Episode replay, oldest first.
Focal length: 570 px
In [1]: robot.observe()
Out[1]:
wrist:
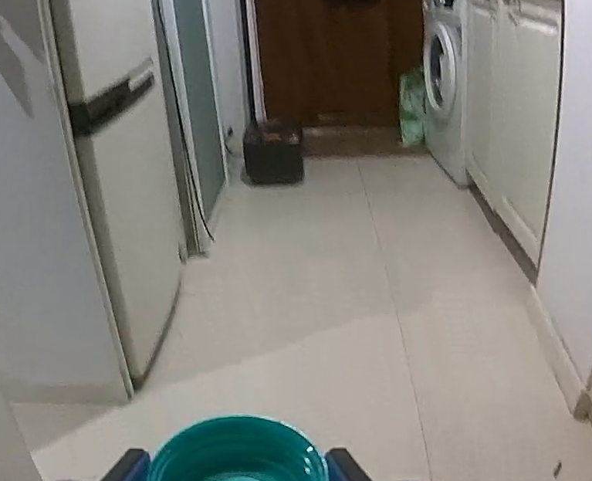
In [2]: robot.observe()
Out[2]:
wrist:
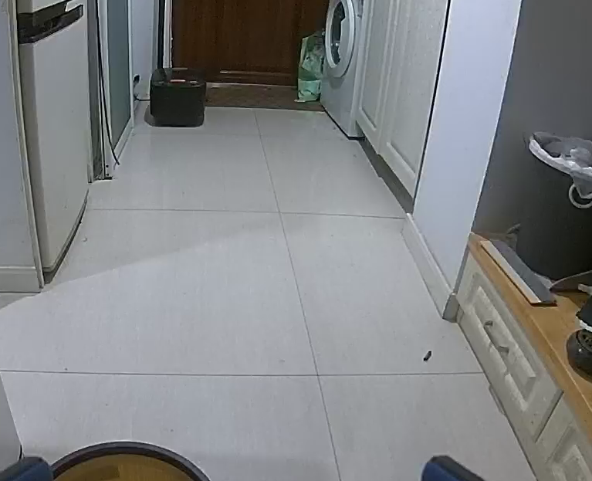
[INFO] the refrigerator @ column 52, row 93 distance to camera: 1.33 m
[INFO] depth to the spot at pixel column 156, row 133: 2.51 m
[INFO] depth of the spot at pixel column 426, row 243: 1.66 m
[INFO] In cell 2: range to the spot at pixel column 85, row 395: 1.09 m
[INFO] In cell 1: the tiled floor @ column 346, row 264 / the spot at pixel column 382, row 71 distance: 1.50 m
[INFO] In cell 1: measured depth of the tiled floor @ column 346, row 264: 1.86 m
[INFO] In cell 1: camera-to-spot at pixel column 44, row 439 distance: 1.18 m
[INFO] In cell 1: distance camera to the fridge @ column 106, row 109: 1.13 m
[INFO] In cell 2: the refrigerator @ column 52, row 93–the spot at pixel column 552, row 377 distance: 1.30 m
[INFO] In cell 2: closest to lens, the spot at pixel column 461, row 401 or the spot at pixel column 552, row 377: the spot at pixel column 552, row 377
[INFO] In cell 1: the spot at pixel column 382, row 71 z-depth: 2.96 m
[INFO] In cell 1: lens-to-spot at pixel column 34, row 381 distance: 1.27 m
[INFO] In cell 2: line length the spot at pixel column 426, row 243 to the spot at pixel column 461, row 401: 0.57 m
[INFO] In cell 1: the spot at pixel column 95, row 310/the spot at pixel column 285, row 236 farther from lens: the spot at pixel column 285, row 236
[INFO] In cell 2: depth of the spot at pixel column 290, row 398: 1.15 m
